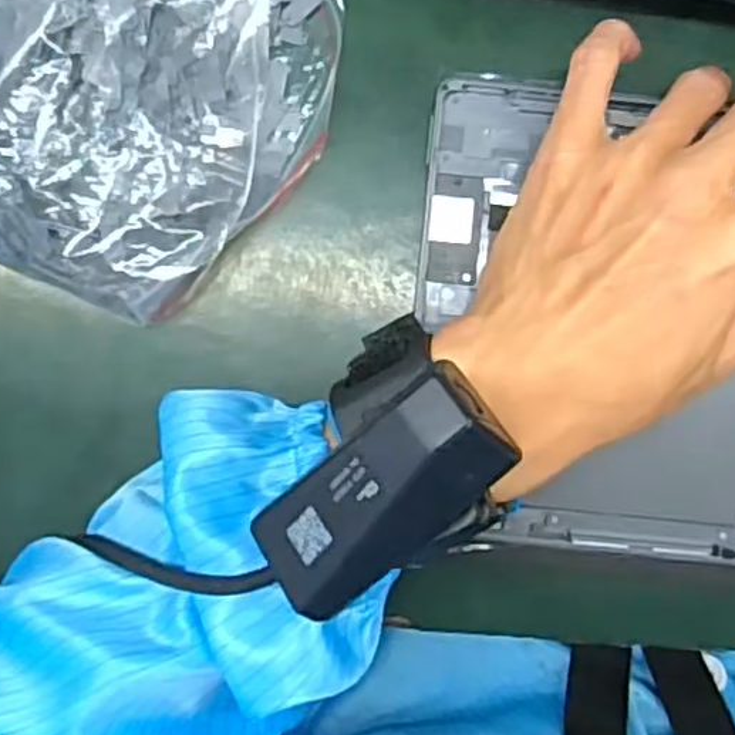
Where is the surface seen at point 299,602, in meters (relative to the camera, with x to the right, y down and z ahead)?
(-0.016, 0.057, 0.229)

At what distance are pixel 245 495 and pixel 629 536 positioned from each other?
0.140m

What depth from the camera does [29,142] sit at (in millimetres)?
316

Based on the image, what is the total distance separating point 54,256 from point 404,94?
0.493 feet

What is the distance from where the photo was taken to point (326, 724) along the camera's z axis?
0.529 meters

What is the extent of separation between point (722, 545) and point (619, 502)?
0.039 meters

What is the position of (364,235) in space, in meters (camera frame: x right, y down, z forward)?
(0.000, -0.055, 0.338)

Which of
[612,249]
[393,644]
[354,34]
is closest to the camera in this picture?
[612,249]

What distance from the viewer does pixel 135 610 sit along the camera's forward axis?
0.258 metres

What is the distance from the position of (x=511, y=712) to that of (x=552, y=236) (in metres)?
0.312

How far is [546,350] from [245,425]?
9.6 centimetres

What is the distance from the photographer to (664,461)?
0.312 m

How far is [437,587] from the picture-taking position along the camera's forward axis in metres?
0.334

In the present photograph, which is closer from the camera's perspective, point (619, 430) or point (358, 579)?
point (358, 579)

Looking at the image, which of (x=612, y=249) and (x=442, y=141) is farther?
(x=442, y=141)

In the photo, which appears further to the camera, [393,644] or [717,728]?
[393,644]

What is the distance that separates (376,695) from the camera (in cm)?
51.9

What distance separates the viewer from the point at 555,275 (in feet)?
0.845

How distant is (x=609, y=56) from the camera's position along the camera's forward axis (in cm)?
25.4

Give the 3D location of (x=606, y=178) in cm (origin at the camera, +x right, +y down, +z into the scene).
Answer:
(7.6, -6.1, 25.6)

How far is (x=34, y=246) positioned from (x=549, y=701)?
0.347 m

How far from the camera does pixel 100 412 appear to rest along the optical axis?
34.4cm

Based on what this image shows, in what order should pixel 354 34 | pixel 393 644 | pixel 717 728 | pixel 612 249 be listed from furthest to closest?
pixel 393 644 > pixel 717 728 > pixel 354 34 > pixel 612 249
